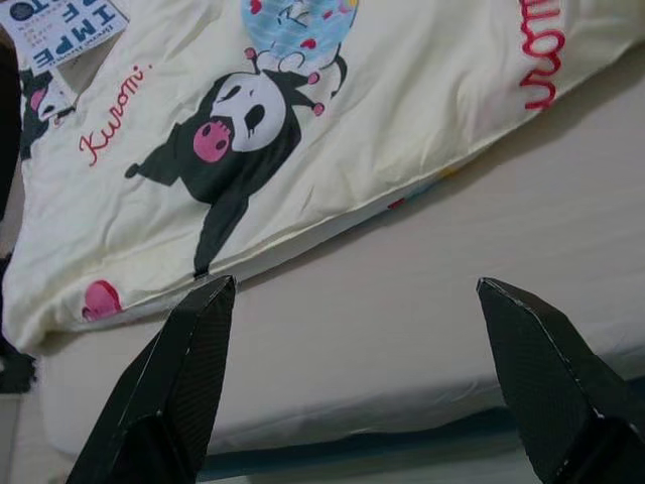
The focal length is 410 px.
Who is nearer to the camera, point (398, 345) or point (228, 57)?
Point (398, 345).
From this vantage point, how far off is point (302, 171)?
32.9 cm.
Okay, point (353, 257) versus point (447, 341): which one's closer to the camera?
Point (447, 341).
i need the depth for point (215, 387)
8.8 cm.
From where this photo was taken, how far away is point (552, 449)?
7.6 cm.
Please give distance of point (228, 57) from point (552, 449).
41.8 cm.
